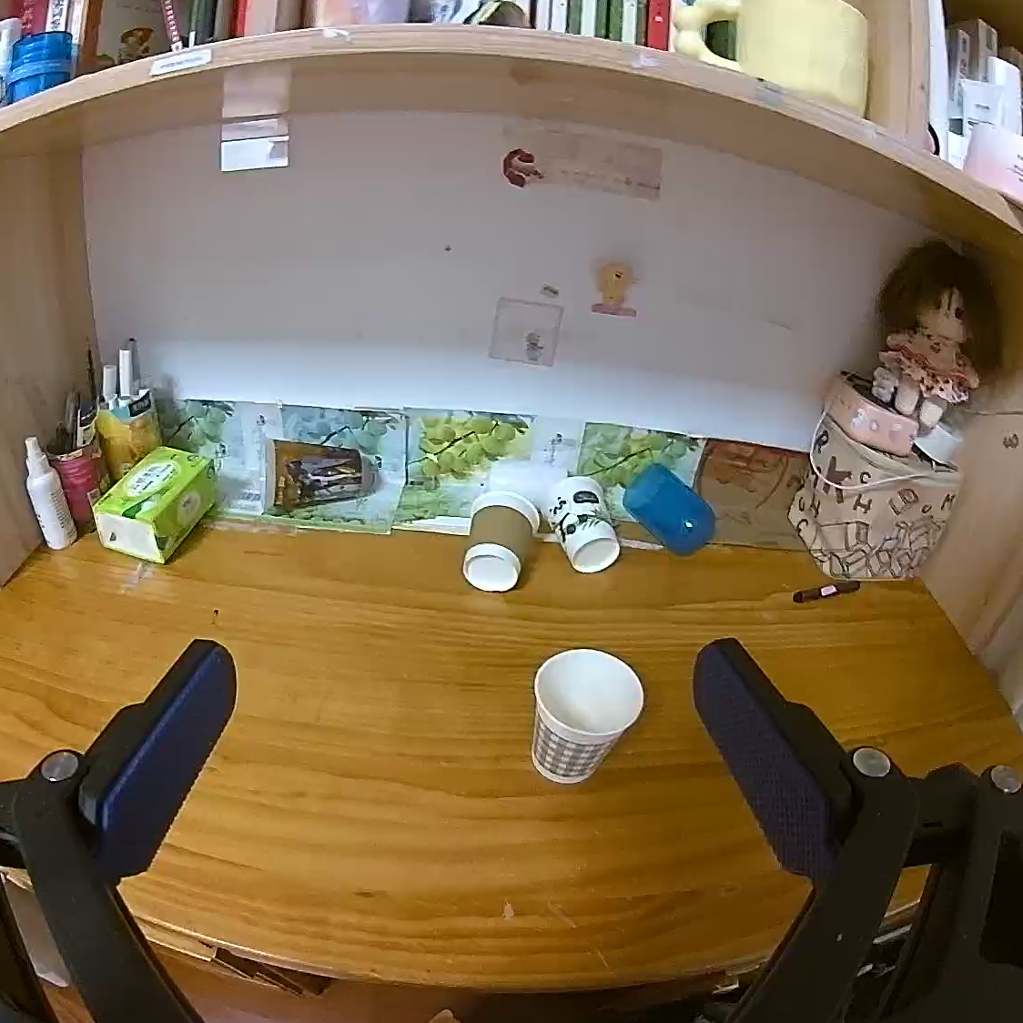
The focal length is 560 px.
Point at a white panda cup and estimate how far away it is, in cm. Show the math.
Location: (575, 511)
Edge pixels: (566, 477), (595, 571)
Apparent span = sqrt((595 - 566)^2 + (571 - 477)^2) = 98 px
Physical span: about 10.4 cm
Distance from the camera = focal length * physical span / apparent span = 560 * 10.4 / 98 = 59.4 cm
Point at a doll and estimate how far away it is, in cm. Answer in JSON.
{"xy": [924, 322], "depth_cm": 46.5}
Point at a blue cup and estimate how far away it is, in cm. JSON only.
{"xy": [662, 503], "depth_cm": 60.9}
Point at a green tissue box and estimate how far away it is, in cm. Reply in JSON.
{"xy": [146, 515], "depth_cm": 49.6}
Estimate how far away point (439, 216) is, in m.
0.53
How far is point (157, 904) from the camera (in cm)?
24.3
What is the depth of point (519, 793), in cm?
35.1
